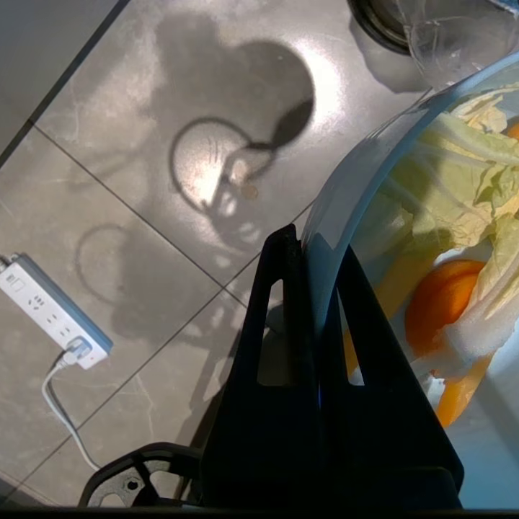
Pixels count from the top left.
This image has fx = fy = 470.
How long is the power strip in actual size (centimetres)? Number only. 20.9
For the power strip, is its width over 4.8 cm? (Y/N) Y.
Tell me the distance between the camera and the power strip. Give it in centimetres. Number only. 73.3
